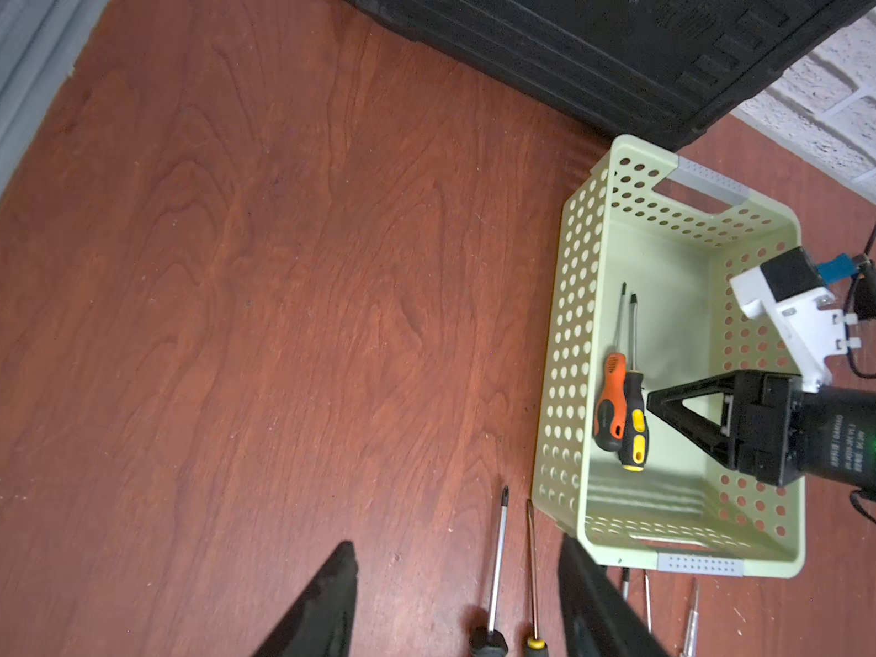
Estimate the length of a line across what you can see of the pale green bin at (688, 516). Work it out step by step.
Actual size ≈ 29.6 cm
Edge pixels: (664, 569), (696, 164)
Apparent size = √((696 - 664)² + (569 - 164)²) = 406 px
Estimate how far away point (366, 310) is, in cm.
30.2
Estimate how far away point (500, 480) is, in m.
0.313
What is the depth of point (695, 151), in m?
0.440
